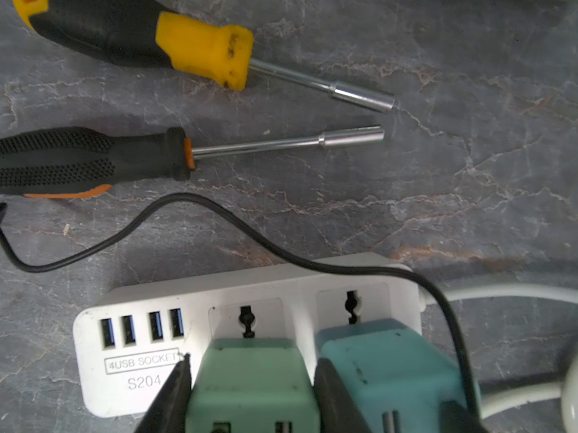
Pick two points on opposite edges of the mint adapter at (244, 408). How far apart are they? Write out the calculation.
True size ≈ 3.8 cm
Edge pixels: (187, 408), (318, 408)
Apparent size = 318 - 187 = 131 px
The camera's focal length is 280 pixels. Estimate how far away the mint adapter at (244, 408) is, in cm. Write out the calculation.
Distance from the camera = focal length · true size / apparent size = 280 · 3.8 / 131 = 8.1 cm
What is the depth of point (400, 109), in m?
0.152
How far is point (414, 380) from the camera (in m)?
0.085
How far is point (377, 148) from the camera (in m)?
0.153
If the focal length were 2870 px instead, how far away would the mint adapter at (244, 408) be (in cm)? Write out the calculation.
Distance from the camera = focal length · true size / apparent size = 2870 · 3.8 / 131 = 83.3 cm
